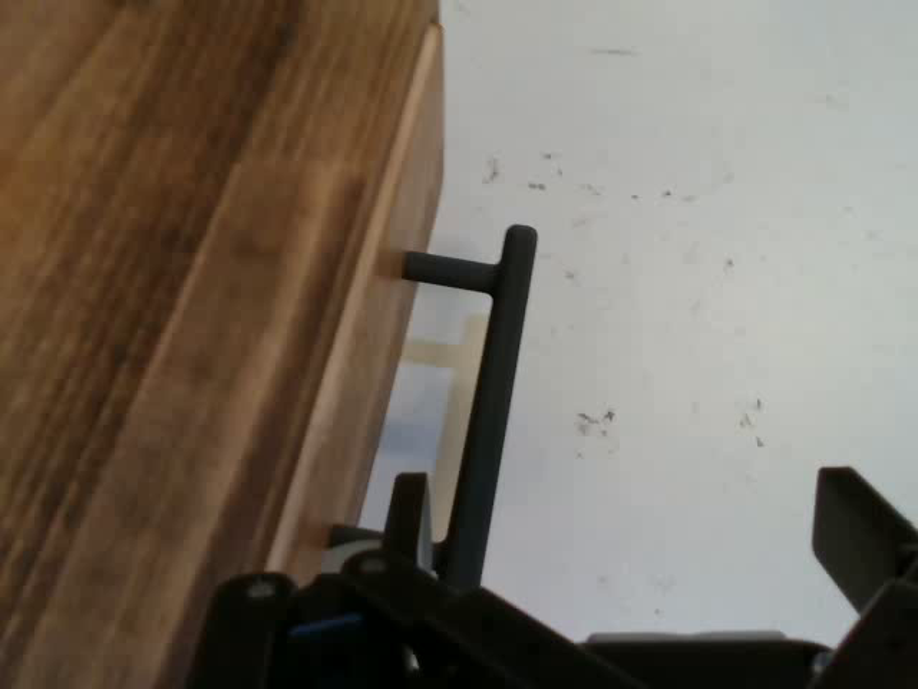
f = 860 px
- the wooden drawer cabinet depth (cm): 29.3
